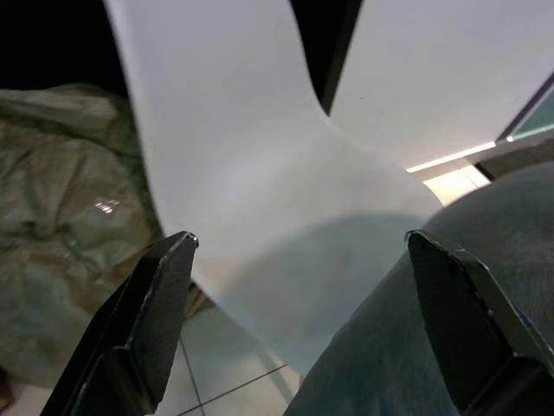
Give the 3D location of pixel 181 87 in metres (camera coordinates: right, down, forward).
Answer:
(-0.114, -0.141, 0.423)

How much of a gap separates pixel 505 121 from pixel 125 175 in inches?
46.80

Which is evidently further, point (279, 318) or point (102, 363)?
point (279, 318)

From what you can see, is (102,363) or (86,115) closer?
(102,363)

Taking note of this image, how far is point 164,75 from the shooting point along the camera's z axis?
1.297 ft

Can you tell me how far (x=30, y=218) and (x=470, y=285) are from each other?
47.2 centimetres

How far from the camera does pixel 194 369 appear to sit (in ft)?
2.643

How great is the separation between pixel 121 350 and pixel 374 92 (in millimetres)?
778

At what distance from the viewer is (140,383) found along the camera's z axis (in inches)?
2.88

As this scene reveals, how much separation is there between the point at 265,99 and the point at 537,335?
1.727 ft

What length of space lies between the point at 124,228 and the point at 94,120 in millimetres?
138

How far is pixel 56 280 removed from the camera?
49.8 cm

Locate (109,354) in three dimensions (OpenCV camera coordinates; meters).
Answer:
(-0.031, 0.028, 0.066)

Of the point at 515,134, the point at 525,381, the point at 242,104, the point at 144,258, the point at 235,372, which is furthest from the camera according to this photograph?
the point at 515,134

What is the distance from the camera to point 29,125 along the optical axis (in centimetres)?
41.2

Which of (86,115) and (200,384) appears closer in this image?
(86,115)

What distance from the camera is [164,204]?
0.434 metres

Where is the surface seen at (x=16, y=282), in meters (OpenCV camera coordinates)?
(-0.355, 0.104, 0.486)

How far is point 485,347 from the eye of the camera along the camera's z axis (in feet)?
0.237

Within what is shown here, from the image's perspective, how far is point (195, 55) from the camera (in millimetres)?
430

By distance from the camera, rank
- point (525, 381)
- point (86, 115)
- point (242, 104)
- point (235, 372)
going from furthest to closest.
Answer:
point (235, 372) > point (242, 104) > point (86, 115) > point (525, 381)

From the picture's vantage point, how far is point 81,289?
50.7cm
